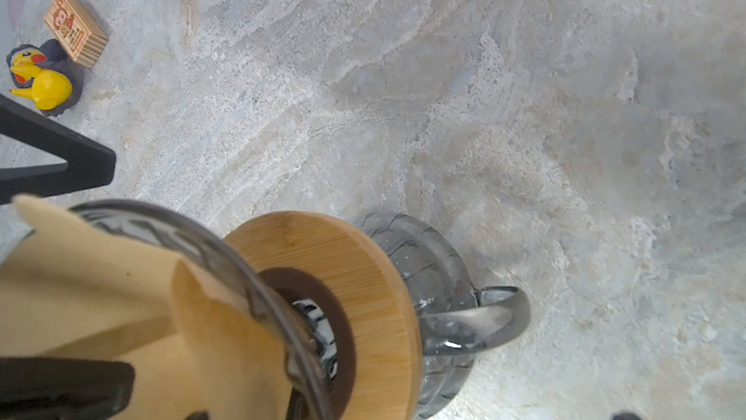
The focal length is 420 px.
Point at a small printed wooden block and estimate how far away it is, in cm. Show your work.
Location: (73, 25)
Edge pixels: (53, 1), (97, 57)
Apparent span = sqrt((97 - 53)^2 + (57 - 1)^2) = 71 px
Actual span: about 6.4 cm
Depth = focal length * actual span / apparent span = 420 * 6.4 / 71 = 37.9 cm
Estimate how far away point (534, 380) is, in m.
0.225
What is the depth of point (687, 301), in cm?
20.4
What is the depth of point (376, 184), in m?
0.264
